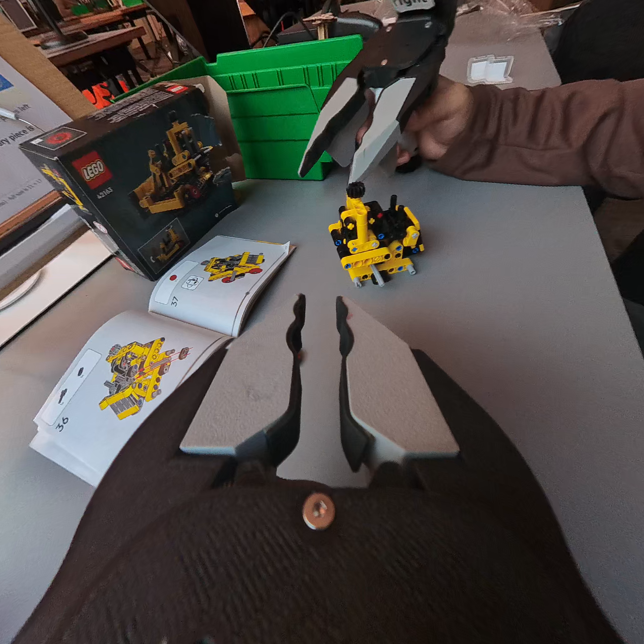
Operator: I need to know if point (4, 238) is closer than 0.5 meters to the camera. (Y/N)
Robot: Y
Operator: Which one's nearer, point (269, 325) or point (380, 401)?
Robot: point (380, 401)
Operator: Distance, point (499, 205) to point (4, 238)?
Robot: around 0.436 meters
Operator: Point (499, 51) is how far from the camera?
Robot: around 0.498 meters
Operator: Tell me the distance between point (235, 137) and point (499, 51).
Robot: around 0.550 meters
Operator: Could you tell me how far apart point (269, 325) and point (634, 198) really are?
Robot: around 0.391 meters
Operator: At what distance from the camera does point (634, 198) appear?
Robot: around 0.270 meters
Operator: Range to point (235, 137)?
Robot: around 0.308 meters
